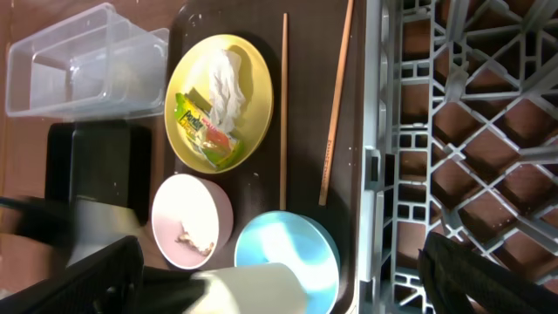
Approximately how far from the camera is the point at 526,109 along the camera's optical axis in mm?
233

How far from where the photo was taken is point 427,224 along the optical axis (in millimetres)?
261

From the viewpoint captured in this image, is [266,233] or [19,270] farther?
[19,270]

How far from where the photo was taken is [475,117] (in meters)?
0.245

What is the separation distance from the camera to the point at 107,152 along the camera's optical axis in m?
0.522

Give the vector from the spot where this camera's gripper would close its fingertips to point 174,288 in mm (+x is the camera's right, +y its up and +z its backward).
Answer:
(-79, -68, -124)

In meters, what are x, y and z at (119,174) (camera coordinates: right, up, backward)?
(-0.281, -0.034, -0.503)

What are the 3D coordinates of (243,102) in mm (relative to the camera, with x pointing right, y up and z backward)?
(-42, 69, -366)

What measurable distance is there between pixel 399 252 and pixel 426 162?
9.1 cm

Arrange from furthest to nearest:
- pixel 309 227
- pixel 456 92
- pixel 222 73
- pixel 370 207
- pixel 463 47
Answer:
pixel 222 73 → pixel 309 227 → pixel 463 47 → pixel 456 92 → pixel 370 207

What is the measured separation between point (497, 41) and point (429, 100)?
7.1cm

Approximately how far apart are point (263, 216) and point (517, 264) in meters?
0.226

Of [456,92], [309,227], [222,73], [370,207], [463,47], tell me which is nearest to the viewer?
[370,207]

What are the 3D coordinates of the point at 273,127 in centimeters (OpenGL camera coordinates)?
(-0.4, 3.5, -35.1)

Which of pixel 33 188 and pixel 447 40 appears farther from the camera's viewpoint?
pixel 33 188

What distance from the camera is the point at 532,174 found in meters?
0.230

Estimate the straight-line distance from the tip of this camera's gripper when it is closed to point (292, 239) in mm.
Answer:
243

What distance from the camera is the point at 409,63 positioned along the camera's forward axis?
0.268m

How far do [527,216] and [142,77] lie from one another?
1.582ft

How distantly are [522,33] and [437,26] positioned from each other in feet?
0.208

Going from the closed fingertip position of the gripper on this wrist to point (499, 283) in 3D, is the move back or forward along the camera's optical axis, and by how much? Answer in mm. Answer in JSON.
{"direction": "back", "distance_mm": 32}

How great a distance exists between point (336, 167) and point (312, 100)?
82mm

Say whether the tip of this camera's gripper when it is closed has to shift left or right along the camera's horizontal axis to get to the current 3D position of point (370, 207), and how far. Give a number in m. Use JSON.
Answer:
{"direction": "right", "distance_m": 0.067}

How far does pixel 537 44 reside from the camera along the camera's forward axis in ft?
0.739

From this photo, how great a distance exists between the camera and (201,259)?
0.370 m

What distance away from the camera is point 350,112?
30.4 cm

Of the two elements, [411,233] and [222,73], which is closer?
[411,233]
